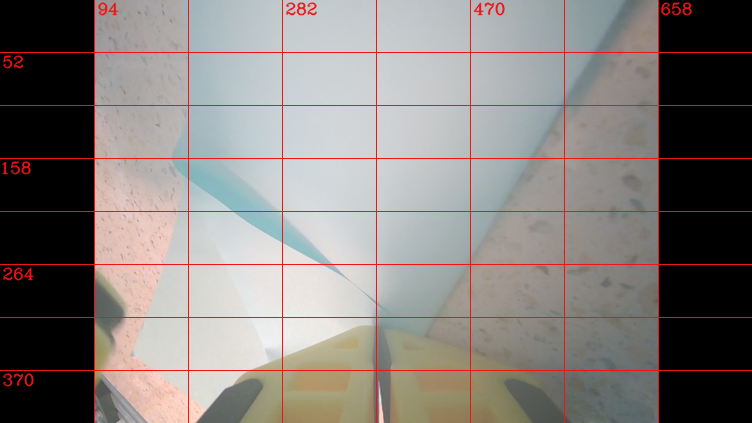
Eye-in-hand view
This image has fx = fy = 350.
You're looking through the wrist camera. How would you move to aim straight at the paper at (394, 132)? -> right: 0.002 m, up: 0.056 m
